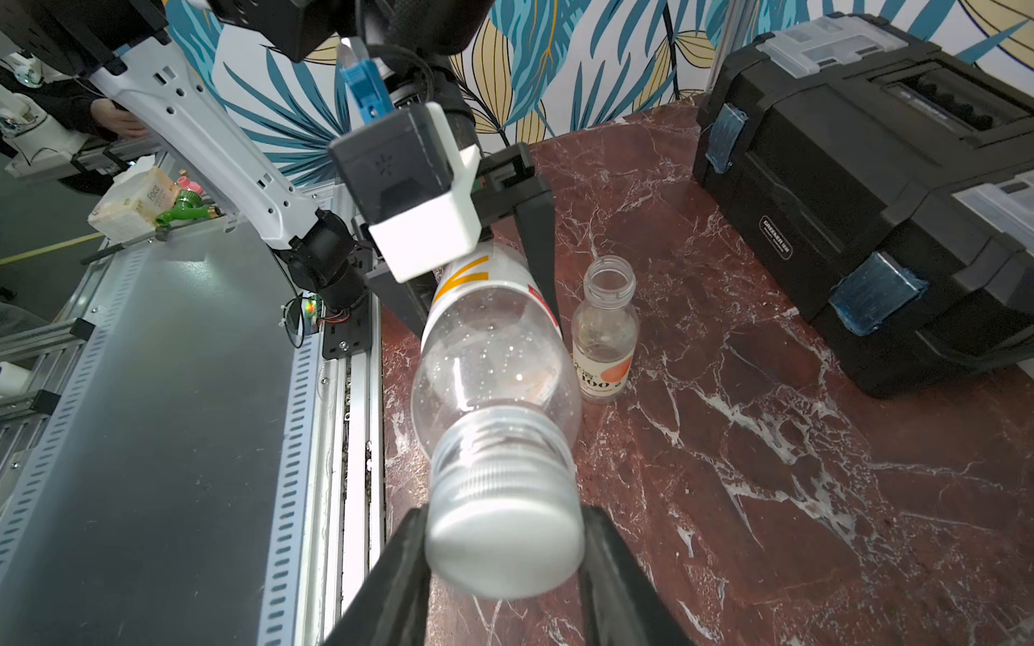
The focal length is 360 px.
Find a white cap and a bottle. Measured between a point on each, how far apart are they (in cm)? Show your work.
White cap: pixel (504, 546), depth ~ 7.8 cm
Bottle: pixel (605, 324), depth ~ 31.7 cm
Gap in the image plane ~ 9.5 cm
Depth gap = 31.7 - 7.8 = 23.9 cm
Distance = sqrt(gap in the image plane**2 + depth gap**2) = sqrt(9.5**2 + 23.9**2) = 25.7 cm
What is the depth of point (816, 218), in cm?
38.7
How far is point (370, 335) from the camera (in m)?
0.538
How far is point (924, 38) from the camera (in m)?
0.430
